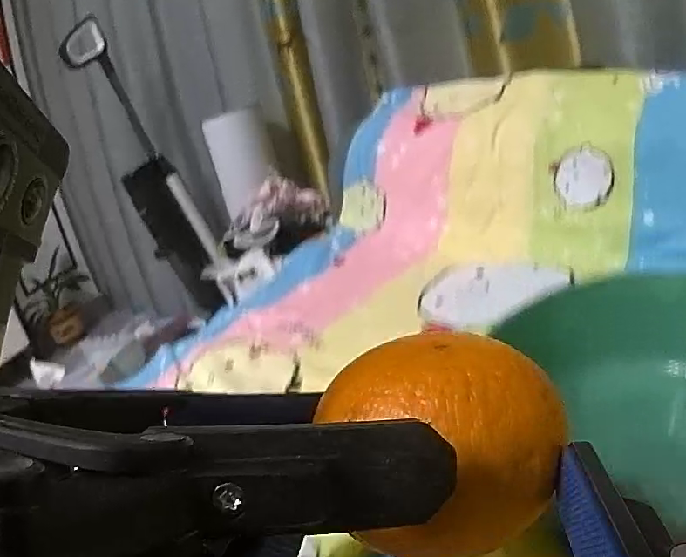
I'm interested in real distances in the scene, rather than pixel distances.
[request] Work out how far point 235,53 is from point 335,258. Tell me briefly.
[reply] approx 37 in
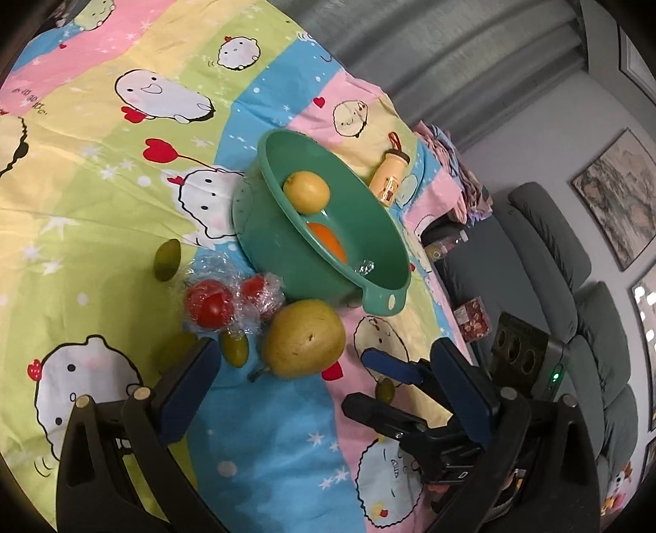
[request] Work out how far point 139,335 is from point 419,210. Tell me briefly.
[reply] approx 32 in
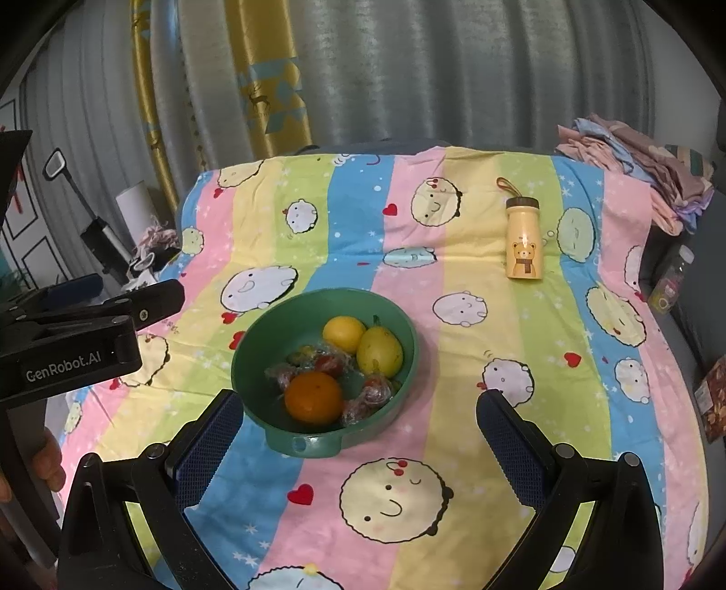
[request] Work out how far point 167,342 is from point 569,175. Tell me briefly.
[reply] approx 34 in
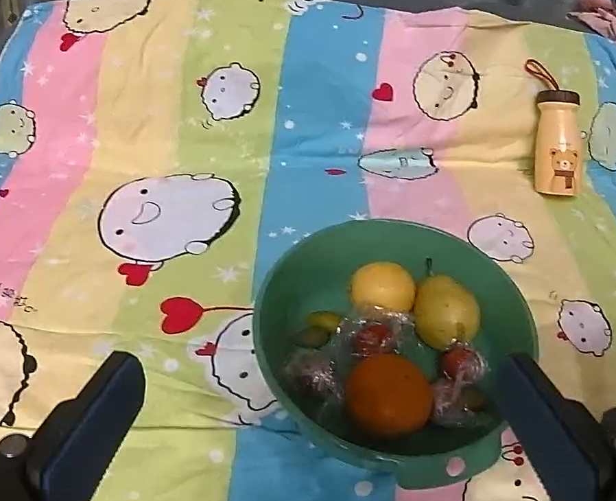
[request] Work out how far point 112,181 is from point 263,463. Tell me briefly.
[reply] approx 15 in
